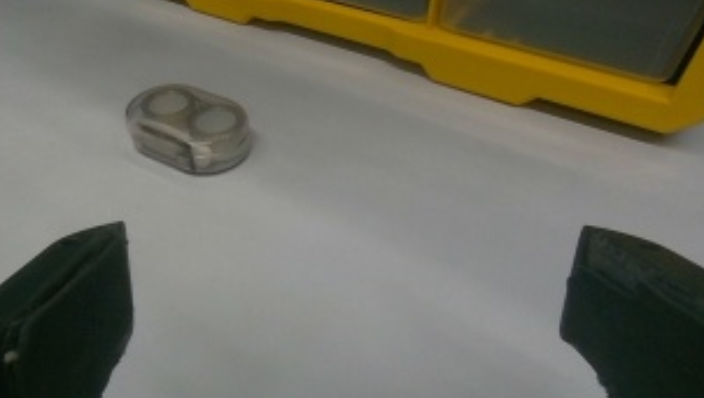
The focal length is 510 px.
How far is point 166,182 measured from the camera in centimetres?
22.6

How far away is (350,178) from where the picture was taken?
9.22 inches

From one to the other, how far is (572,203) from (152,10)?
0.315m

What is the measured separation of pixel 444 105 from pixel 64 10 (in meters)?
0.296

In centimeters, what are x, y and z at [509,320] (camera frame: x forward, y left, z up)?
(18.0, -5.4, -4.2)

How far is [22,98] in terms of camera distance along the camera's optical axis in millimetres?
276

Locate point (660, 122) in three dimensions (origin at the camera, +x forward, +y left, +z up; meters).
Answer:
(0.250, -0.140, 0.035)

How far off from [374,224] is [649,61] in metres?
0.150

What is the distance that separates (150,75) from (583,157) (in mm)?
241

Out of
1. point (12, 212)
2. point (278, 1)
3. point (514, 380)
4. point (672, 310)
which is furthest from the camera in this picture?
point (278, 1)

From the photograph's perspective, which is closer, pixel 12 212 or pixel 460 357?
pixel 460 357

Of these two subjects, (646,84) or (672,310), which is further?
(646,84)

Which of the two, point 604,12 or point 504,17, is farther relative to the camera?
point 504,17

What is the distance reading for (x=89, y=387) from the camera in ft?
0.228

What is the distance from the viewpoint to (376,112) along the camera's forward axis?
0.274 meters

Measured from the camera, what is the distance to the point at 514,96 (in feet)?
0.915

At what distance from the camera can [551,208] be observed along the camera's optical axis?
0.224 meters

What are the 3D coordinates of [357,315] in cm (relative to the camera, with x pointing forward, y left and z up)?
(17.8, -0.2, -4.1)

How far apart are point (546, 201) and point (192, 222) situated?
0.497 ft

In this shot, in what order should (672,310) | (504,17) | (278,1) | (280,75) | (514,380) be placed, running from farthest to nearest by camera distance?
(278,1), (280,75), (504,17), (514,380), (672,310)

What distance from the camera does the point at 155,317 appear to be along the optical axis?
0.566 feet

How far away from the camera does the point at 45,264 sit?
6.8cm

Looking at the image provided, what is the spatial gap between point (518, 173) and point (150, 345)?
174mm
